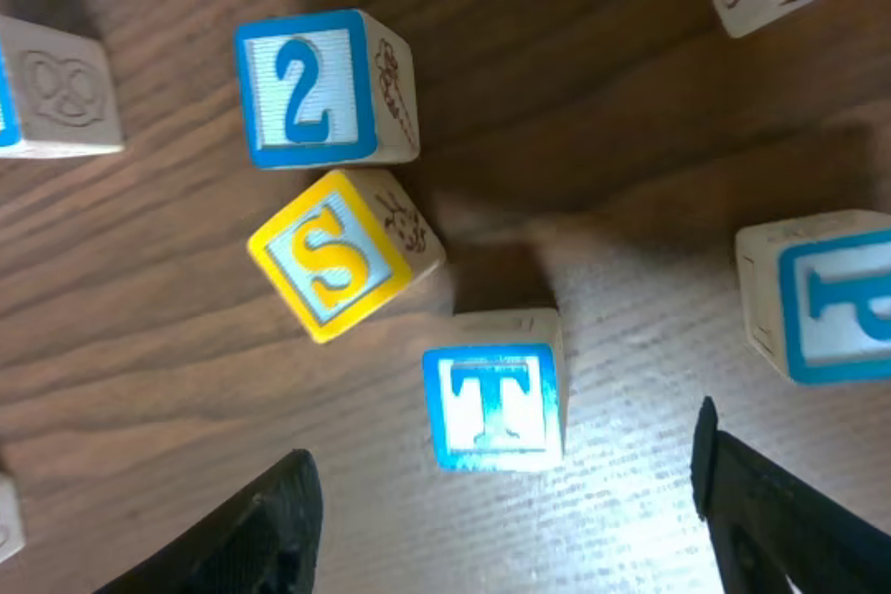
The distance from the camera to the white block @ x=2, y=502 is 18.7 centimeters.
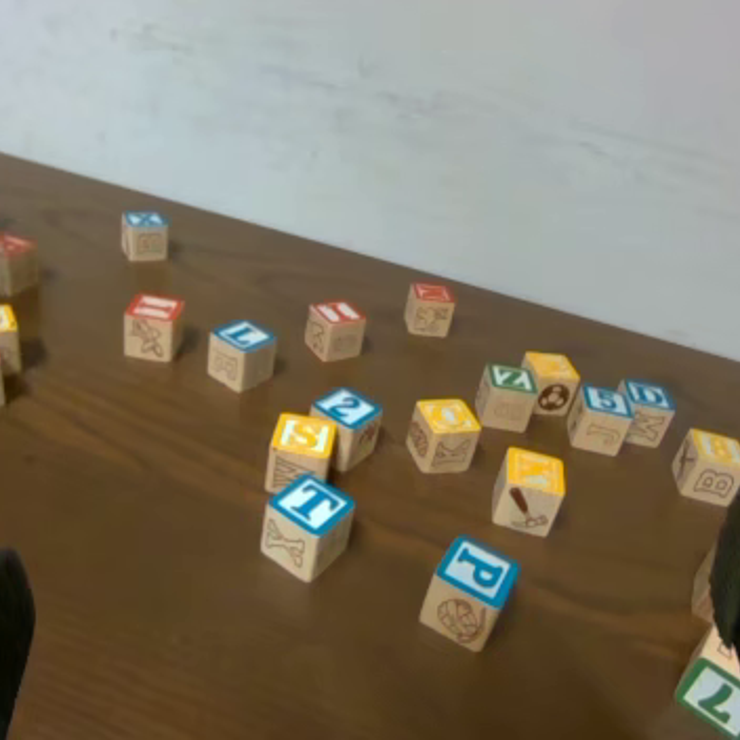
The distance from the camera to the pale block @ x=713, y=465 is 40.3 centimeters.
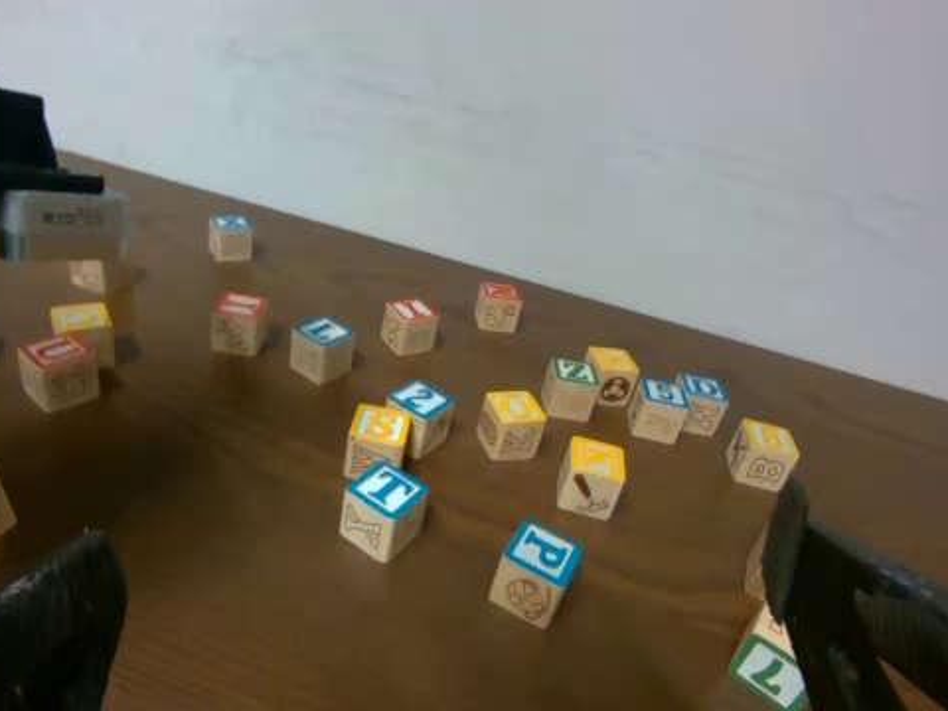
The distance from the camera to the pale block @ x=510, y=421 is 37.5 centimeters.
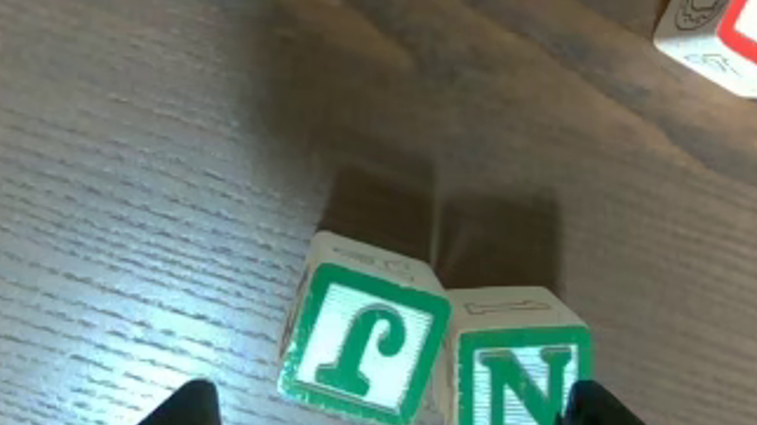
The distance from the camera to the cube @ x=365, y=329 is 15.7 centimeters.
